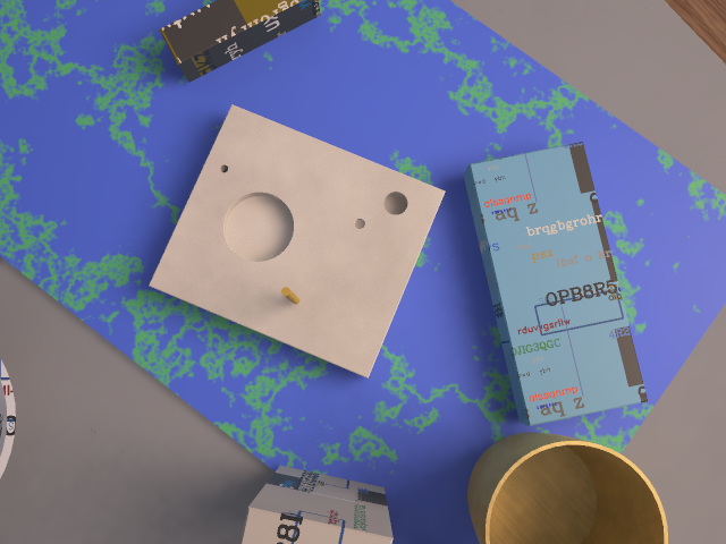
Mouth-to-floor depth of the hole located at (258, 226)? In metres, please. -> 0.009 m
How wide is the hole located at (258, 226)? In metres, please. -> 0.040 m
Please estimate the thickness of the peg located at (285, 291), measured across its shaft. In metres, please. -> 0.004 m
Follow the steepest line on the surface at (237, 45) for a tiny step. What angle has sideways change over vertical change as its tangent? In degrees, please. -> 0°
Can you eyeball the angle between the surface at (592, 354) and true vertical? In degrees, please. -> 90°
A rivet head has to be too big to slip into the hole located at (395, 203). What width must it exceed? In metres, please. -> 0.014 m
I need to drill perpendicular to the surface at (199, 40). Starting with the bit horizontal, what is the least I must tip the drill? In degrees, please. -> 90°
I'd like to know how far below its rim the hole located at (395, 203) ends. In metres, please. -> 0.011 m
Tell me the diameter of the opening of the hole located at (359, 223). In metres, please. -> 0.006 m
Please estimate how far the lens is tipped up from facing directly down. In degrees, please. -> 7°
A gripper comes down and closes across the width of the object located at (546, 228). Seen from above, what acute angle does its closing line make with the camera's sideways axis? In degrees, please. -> 12°
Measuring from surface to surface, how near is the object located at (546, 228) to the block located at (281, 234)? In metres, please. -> 0.016 m
